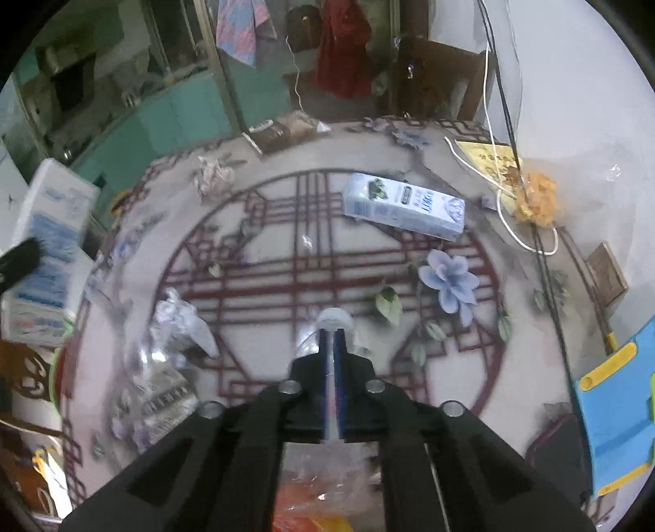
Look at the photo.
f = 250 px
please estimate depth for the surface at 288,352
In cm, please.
Roughly 23.7 cm from the viewpoint.

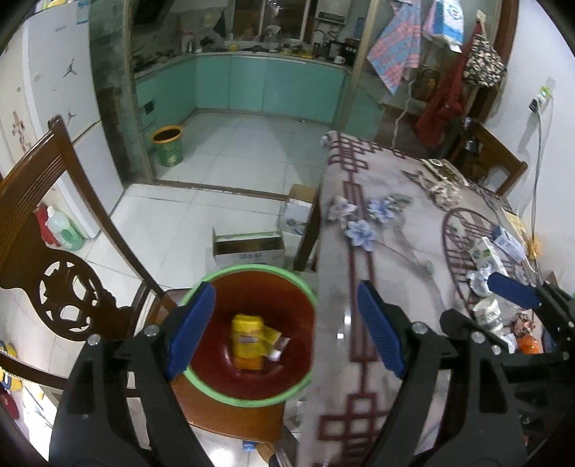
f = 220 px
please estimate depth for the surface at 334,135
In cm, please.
Roughly 59.8 cm from the viewpoint.

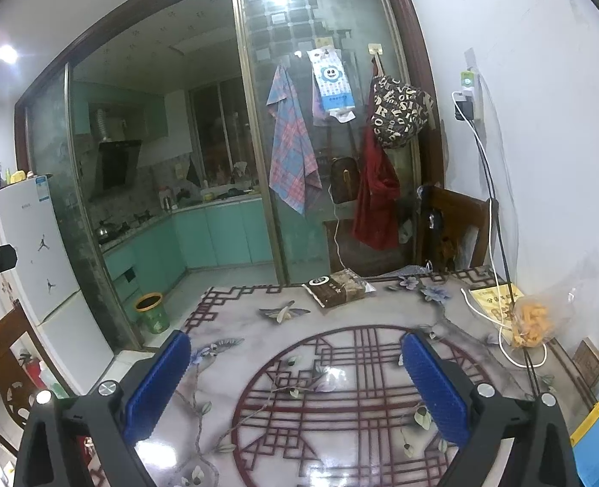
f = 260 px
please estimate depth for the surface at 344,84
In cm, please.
Roughly 88.1 cm from the viewpoint.

